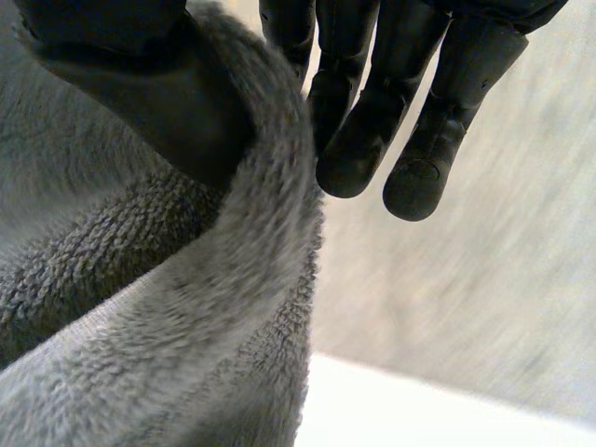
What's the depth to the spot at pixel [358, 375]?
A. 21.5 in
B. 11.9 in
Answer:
A
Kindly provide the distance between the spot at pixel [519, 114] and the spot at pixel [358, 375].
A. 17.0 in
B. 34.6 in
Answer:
A
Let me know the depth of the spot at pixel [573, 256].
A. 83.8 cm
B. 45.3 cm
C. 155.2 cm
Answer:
B
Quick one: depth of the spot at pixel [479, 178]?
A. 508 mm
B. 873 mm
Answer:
A
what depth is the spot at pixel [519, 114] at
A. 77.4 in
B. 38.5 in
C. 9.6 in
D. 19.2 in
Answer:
D
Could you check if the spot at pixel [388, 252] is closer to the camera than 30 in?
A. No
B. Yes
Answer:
B
